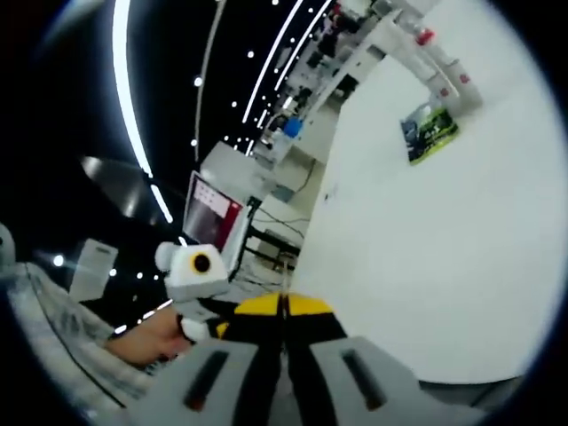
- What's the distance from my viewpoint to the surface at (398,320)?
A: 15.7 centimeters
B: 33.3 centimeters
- A
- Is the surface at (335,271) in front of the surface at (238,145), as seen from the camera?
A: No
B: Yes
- B
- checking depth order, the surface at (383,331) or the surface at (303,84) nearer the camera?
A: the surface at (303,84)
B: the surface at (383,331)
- B
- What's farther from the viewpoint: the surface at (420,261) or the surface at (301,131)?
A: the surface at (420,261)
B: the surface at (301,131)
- B
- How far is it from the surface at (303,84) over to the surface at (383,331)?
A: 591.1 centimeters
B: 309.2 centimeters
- A
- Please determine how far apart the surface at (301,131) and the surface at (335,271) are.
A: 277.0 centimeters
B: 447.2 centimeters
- A
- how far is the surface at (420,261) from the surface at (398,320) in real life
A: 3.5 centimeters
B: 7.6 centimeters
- B
